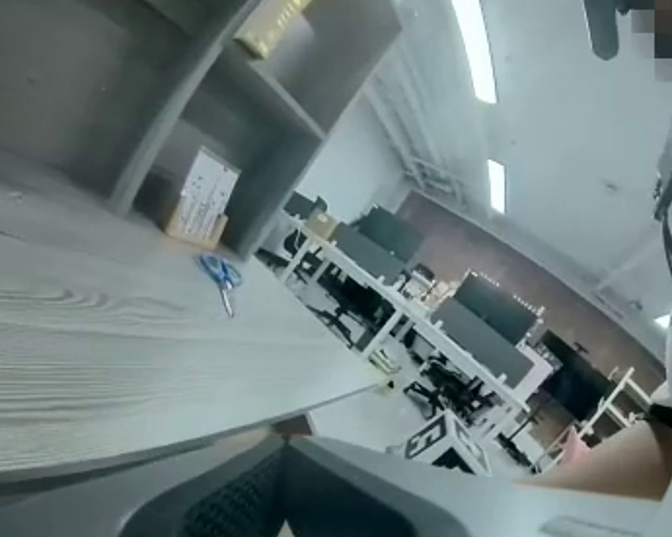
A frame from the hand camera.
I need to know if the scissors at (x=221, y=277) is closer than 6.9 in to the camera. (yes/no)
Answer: No
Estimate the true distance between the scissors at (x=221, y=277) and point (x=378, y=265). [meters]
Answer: 2.327 m
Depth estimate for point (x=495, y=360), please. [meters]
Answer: 2.013 m
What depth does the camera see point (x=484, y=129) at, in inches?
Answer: 122.7 in
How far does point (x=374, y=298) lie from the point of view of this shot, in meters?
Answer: 2.903 m
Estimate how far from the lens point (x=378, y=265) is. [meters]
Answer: 2.640 m
